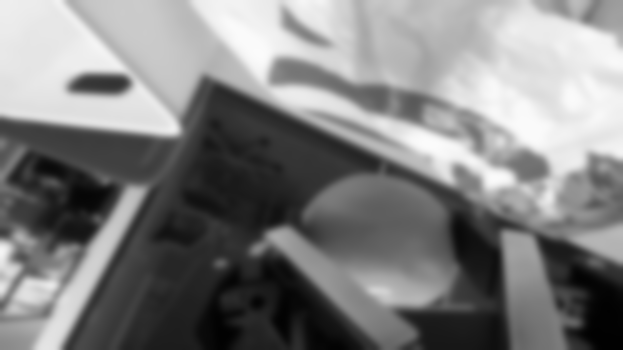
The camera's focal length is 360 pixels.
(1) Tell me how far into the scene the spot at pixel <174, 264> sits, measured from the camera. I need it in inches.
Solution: about 131.9 inches
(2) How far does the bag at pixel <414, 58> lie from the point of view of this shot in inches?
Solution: about 7.2 inches
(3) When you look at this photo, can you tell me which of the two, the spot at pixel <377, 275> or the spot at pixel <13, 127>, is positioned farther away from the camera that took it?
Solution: the spot at pixel <13, 127>
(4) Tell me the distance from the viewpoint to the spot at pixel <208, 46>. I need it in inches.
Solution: about 12.0 inches
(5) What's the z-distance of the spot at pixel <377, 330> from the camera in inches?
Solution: about 2.9 inches
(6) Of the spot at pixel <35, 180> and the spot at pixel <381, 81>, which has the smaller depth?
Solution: the spot at pixel <381, 81>
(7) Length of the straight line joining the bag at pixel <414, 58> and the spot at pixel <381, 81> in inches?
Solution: about 0.8 inches
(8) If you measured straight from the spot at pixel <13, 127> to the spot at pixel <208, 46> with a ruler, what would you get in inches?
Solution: about 15.3 inches
